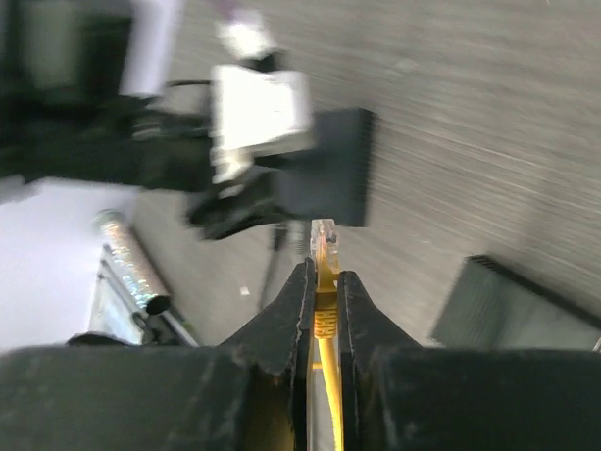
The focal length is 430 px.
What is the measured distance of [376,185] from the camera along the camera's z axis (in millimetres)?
362

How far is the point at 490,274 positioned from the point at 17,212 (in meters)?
0.696

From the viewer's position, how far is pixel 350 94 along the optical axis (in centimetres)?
38.6

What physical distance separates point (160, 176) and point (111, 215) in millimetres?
491

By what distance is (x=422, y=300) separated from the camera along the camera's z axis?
0.327 meters

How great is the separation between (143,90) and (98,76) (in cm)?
51.3

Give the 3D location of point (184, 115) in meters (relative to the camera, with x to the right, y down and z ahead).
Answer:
(-0.078, -0.075, 0.296)

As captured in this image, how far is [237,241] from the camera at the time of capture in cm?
50.5

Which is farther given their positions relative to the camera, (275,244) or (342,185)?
(275,244)

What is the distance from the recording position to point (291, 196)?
404 millimetres

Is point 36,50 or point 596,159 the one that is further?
point 596,159

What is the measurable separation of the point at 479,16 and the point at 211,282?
0.412m

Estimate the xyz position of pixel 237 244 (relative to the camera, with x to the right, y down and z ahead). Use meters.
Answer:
(-0.072, 0.023, 0.505)

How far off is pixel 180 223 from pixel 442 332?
1.373ft

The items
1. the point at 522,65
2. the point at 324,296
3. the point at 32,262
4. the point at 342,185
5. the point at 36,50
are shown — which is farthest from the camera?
the point at 32,262

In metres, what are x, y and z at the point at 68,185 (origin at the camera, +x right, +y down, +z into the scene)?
(-0.371, -0.064, 0.712)

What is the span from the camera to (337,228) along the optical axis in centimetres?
39.4

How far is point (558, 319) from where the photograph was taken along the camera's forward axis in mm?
236

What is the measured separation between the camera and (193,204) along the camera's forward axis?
1.063ft

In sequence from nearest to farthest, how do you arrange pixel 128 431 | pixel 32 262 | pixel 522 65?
pixel 128 431, pixel 522 65, pixel 32 262

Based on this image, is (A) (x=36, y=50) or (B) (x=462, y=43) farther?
(B) (x=462, y=43)

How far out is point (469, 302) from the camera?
0.273m

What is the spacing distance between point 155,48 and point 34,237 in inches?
14.08
